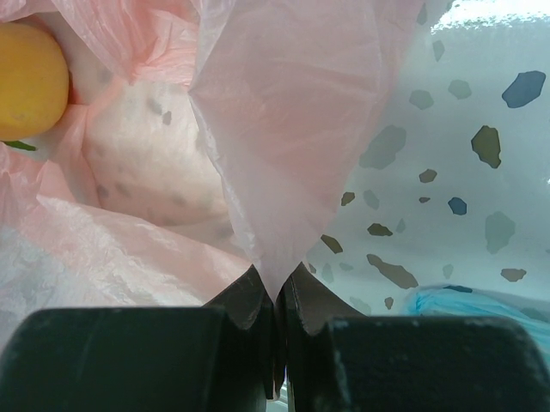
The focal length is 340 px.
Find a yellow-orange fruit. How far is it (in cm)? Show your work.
Location: (30, 81)
Endpoints: (35, 25), (35, 135)
Size in pixels = 135 - 25 = 110 px
Actual size ≈ 7.9 cm
Distance = focal length × actual size / size in pixels = 340 × 7.9 / 110 = 24.4 cm
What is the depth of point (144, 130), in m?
0.24
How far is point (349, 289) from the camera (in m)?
0.21
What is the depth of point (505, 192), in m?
0.15
